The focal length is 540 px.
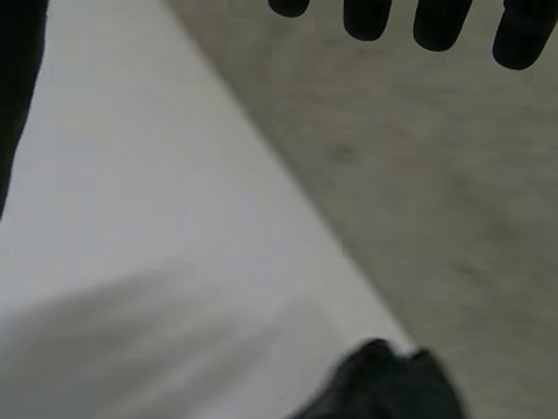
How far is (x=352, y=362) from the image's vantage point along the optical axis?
43.0 centimetres

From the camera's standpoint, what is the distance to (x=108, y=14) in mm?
559

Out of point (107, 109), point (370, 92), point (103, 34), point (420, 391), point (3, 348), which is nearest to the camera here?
point (3, 348)

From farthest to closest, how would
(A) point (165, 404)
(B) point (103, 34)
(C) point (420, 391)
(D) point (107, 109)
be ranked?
1. (B) point (103, 34)
2. (D) point (107, 109)
3. (C) point (420, 391)
4. (A) point (165, 404)

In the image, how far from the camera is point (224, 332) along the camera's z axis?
36.3 centimetres

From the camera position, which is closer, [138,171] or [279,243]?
[138,171]

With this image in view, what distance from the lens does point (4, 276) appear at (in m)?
0.255

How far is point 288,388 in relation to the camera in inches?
14.96

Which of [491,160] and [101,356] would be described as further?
[491,160]

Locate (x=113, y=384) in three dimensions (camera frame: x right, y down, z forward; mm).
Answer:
(-83, 88, 264)

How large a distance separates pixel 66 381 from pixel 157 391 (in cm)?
5.5

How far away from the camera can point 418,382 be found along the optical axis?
365mm

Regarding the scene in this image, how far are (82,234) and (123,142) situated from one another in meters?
0.121

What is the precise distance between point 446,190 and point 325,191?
0.148 metres

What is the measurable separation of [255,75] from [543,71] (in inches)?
13.36

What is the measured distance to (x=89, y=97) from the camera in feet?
1.382

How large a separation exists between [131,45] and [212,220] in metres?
0.227

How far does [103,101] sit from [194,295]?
0.593 ft

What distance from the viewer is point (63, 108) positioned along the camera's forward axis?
1.255 ft

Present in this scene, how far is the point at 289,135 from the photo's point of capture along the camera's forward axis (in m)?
0.700

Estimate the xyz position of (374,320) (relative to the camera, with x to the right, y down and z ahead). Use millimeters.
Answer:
(107, 125, 603)

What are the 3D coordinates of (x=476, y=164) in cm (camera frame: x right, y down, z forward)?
(22.3, -5.0, 61.4)
